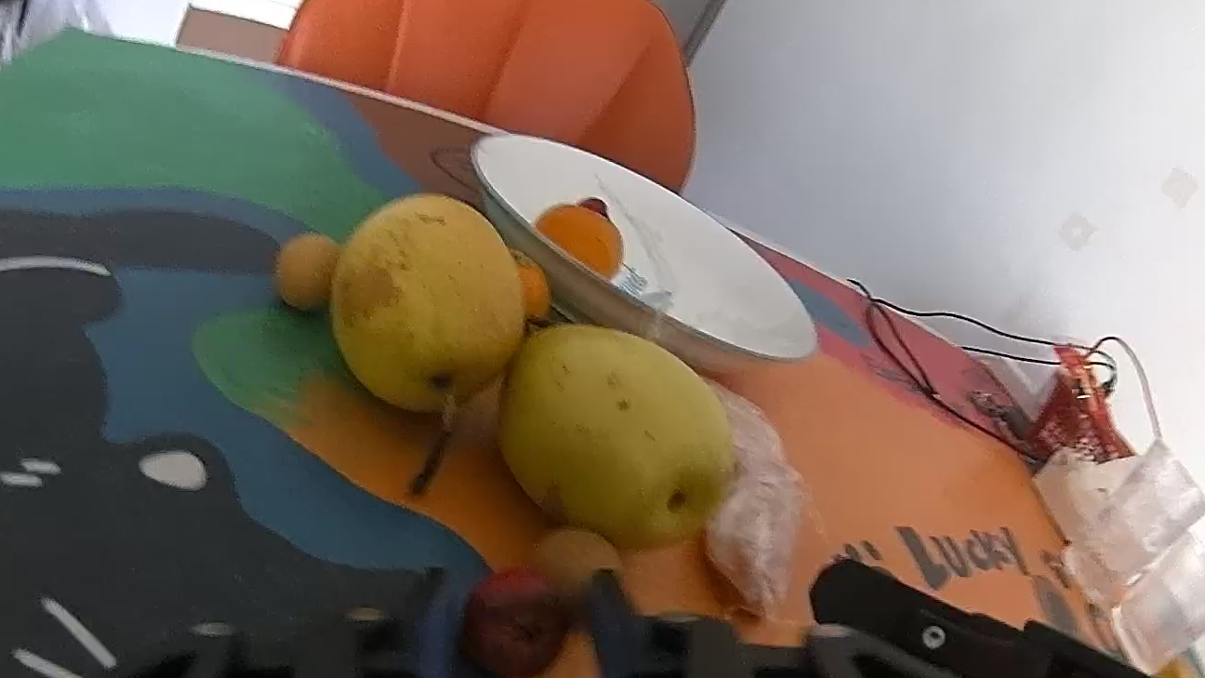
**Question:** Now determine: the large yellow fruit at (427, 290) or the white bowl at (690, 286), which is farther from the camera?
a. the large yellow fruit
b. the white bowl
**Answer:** b

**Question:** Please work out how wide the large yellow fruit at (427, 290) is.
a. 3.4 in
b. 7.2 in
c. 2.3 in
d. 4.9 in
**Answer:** c

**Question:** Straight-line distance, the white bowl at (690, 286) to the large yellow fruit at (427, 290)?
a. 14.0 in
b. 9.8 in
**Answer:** b

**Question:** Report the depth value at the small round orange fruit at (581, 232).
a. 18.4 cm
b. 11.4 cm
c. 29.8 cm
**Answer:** c

